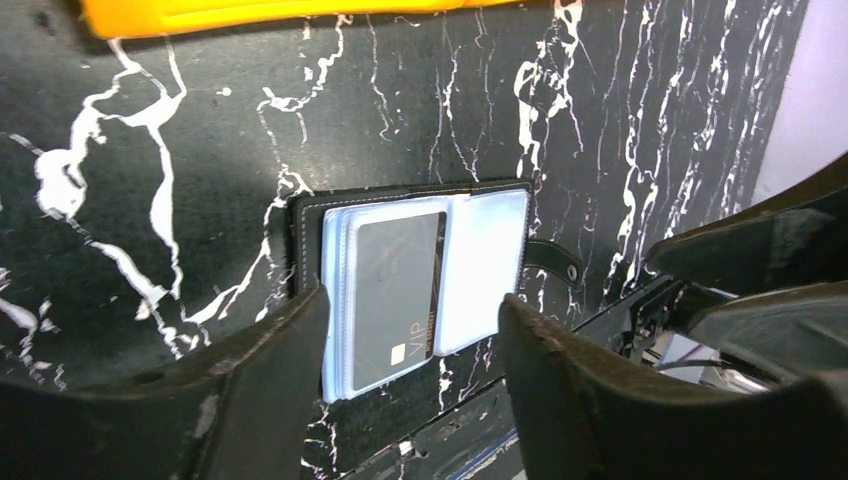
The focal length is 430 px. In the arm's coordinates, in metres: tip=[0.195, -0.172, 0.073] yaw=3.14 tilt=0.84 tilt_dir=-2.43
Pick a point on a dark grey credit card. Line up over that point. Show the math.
Dark grey credit card: at (395, 290)
Spot straight below the gripper: (338, 254)
Offset right in the picture ≈ 0.029 m
Offset up in the picture ≈ -0.026 m
Picture right, in the arm's axes = (cos(yaw), sin(yaw)) = (cos(3.14), sin(3.14)) = (-1.000, 0.002)
Picture up, in the arm's axes = (-sin(yaw), cos(yaw)) = (-0.002, -1.000)
Move = offset right × picture right + offset up × picture up = 0.029 × (-1.000, 0.002) + (-0.026) × (-0.002, -1.000) = (-0.029, 0.026) m
Target = tip + move = (0.195, -0.172) + (-0.029, 0.026) = (0.166, -0.146) m
Distance to move = √((-0.029)² + 0.026²) = 0.039 m
Lined up to begin with (within 0.02 m)? 0.039 ≥ 0.02, so no
